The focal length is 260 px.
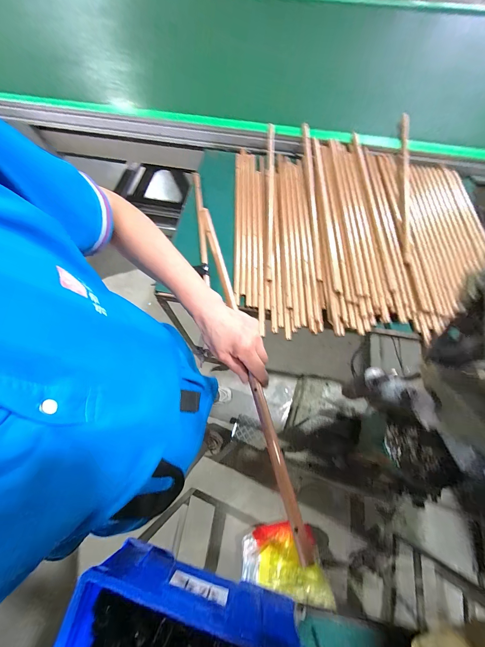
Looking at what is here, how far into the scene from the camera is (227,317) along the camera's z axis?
0.374 metres

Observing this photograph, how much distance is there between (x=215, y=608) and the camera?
0.388m

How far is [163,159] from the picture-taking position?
3.622 feet

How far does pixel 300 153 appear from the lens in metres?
0.924

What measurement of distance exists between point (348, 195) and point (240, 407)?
101.6 cm

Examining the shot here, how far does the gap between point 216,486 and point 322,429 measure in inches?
20.87

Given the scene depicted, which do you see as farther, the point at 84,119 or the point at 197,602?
the point at 84,119

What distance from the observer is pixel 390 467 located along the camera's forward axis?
3.058 ft

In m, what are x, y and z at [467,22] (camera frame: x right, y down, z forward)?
(1.001, -1.339, 1.149)

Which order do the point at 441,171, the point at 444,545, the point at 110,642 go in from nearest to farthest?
the point at 110,642, the point at 441,171, the point at 444,545

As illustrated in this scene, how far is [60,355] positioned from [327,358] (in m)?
1.385

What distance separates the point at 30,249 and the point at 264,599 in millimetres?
626

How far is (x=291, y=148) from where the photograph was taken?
924 millimetres

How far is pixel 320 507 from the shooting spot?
1.068m

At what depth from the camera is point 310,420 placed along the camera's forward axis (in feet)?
3.643

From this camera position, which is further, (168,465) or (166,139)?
(166,139)

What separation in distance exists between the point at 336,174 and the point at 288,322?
621 mm

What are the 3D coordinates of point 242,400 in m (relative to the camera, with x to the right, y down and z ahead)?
(-0.001, 0.386, 1.288)

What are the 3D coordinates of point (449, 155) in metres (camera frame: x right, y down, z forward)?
(0.681, -0.552, 0.849)

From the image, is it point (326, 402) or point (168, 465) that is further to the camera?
point (326, 402)

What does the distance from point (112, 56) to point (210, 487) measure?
190.2 centimetres

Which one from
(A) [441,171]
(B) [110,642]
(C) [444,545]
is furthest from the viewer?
(C) [444,545]

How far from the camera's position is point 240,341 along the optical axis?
1.149 ft
